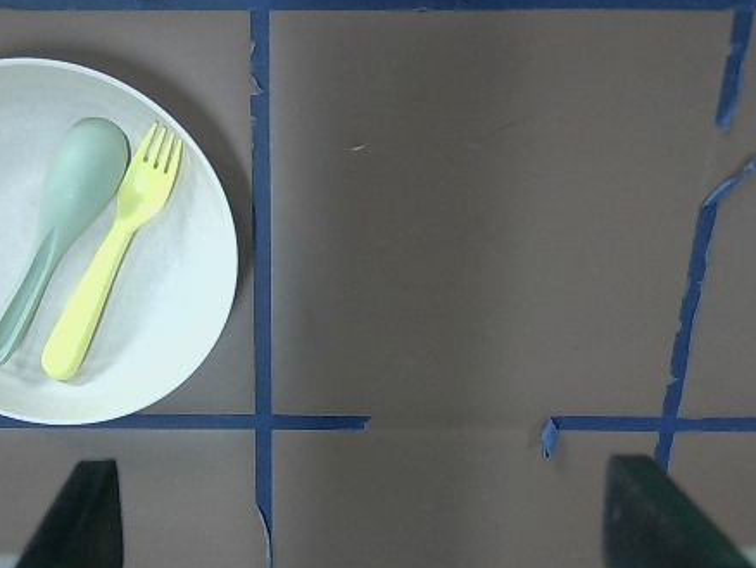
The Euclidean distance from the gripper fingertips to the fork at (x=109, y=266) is 0.299 m.
